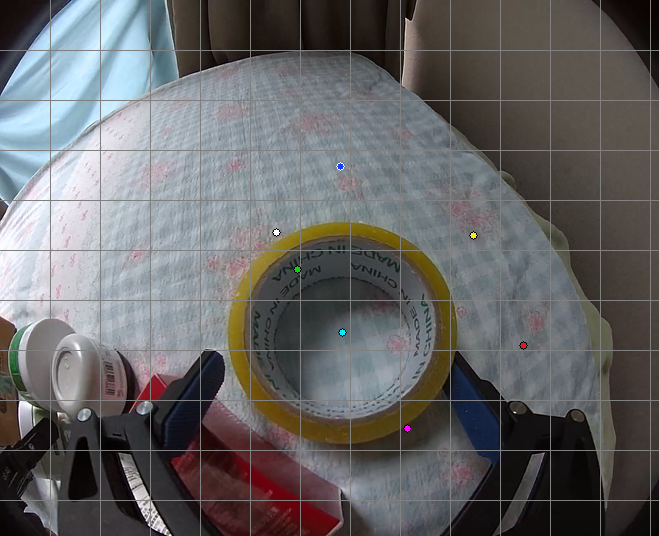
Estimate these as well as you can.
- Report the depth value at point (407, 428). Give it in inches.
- 4.3 inches
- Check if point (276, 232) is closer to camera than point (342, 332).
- No
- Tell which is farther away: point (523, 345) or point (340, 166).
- Point (340, 166)
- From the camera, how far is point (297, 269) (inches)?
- 5.0 inches
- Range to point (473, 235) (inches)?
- 6.3 inches
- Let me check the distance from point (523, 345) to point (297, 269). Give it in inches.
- 5.8 inches
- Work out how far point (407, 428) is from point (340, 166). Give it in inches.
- 7.4 inches
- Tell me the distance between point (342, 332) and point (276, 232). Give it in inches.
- 3.1 inches
